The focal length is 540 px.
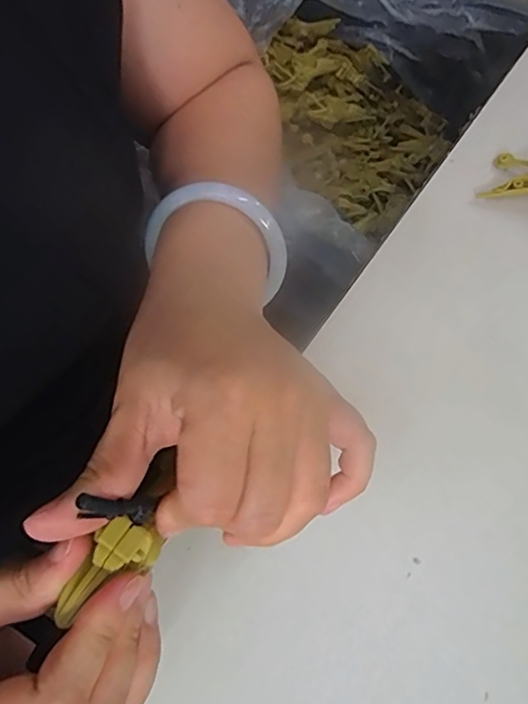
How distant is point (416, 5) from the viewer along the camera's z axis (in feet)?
2.142

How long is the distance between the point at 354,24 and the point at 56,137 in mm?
558

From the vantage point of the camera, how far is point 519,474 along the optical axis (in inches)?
11.58

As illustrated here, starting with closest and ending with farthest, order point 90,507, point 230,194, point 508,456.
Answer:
point 90,507
point 230,194
point 508,456

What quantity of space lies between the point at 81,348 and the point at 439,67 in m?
0.630

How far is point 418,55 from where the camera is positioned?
73.5 cm

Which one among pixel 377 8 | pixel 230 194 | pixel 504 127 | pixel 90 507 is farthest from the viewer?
pixel 377 8

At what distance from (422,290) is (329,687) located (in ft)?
0.772

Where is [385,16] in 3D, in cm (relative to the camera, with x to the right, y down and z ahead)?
(16.5, -44.6, 72.1)

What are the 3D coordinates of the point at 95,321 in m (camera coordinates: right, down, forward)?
(-0.124, -0.022, 0.415)

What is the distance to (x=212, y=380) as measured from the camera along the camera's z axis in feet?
0.535

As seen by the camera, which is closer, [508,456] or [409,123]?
[508,456]

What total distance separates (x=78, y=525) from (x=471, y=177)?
353 millimetres

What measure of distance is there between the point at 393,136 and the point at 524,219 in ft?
1.533

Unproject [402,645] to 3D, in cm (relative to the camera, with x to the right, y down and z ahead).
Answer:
(7.1, 14.8, 26.2)

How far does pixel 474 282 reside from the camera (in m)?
0.350

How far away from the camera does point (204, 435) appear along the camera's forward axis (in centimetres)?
16.1

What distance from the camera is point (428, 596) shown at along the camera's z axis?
27.1 cm

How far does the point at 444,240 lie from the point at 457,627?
0.242 meters

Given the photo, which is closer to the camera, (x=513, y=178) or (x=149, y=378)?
(x=149, y=378)

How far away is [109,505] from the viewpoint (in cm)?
17.2

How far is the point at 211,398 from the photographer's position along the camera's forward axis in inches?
6.37

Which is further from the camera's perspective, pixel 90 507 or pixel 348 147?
pixel 348 147
